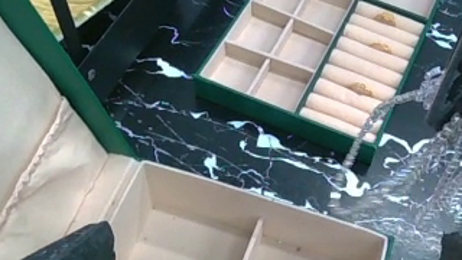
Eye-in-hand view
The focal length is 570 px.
Say how far the tool tip is from the box @ (328, 38). Reply in plain English. Answer: The distance from the fingertips to the box @ (328, 38) is 14.4 inches.
